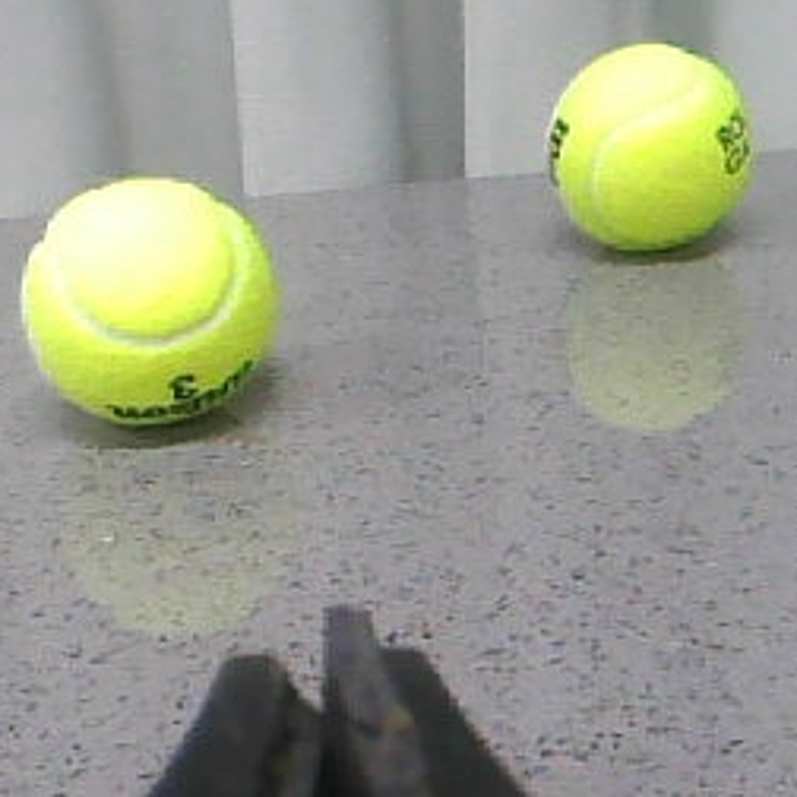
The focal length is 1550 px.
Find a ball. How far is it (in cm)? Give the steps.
Position in the image: (147, 298)
Endpoints: (23, 302), (276, 302)
Apparent size = 276 - 23 = 253 px
Actual size ≈ 6.9 cm
Distance = focal length · actual size / apparent size = 1550 · 6.9 / 253 = 42.3 cm
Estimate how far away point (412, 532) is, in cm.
36.3
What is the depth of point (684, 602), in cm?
31.6
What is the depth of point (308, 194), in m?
0.670
